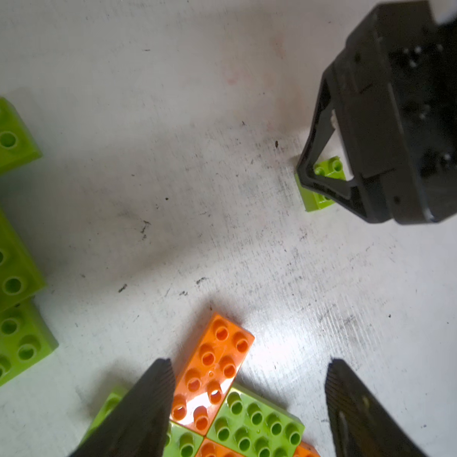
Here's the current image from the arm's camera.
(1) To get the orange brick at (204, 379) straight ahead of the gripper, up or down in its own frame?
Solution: down
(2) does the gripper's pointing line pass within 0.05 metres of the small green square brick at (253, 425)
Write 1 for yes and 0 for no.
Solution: 0
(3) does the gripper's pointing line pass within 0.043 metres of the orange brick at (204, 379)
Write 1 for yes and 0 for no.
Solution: 0
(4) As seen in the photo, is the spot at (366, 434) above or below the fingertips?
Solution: below
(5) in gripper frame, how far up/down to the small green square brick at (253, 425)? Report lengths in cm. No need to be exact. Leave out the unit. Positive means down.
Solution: 10
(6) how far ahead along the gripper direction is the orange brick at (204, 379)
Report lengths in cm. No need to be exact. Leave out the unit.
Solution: 4
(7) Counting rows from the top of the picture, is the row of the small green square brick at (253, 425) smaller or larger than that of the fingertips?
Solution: larger
